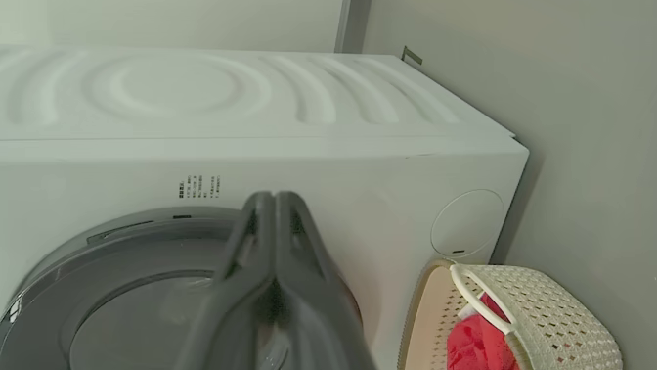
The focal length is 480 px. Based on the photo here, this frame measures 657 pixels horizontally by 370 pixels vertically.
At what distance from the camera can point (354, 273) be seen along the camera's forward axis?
2.088 feet

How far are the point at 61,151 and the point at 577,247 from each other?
620mm

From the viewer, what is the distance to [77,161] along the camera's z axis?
0.484 meters

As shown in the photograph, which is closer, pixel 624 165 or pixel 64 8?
pixel 624 165

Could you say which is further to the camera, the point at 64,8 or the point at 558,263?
the point at 64,8

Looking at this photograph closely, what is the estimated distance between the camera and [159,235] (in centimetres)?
52.4

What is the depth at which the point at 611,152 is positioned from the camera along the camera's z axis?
58.3 centimetres

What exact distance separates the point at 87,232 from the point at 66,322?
0.115 metres

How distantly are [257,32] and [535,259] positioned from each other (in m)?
0.735

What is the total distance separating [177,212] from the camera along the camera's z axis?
531 millimetres

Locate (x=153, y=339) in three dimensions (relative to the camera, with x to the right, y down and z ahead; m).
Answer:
(-0.239, 0.211, 0.627)

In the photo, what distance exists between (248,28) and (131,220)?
675 mm

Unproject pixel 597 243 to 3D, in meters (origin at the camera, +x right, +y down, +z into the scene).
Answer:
(0.312, 0.069, 0.610)

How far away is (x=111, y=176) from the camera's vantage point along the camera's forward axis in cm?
50.3

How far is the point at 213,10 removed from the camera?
40.87 inches

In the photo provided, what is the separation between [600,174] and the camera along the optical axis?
599 millimetres

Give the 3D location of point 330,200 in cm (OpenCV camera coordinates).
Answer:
(0.1, 1.9, 58.5)

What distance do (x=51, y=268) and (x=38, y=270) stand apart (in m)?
0.033

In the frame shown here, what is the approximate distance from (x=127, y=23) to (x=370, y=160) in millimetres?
716

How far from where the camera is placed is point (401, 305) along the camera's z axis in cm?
68.2
